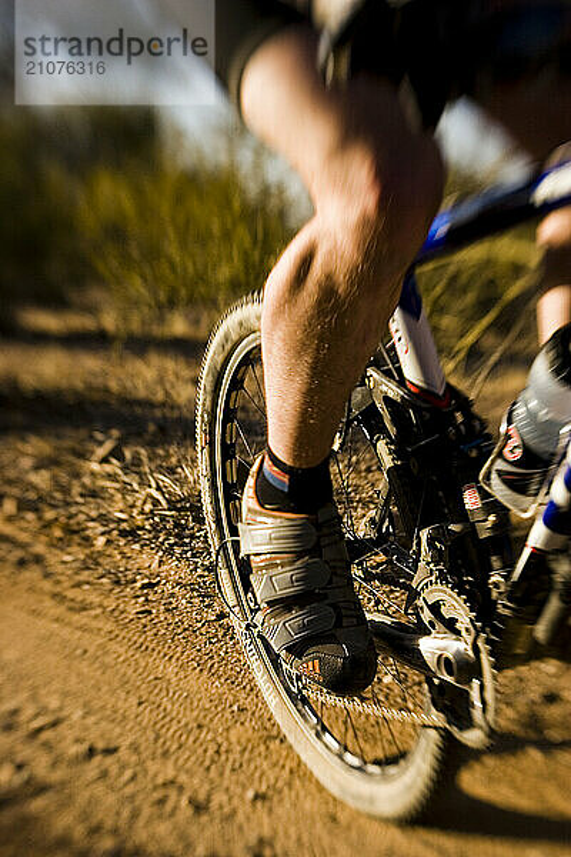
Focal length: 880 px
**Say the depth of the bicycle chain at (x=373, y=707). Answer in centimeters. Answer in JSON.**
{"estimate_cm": 112.8}

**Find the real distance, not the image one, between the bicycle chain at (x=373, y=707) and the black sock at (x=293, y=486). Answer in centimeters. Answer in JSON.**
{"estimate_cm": 36.9}

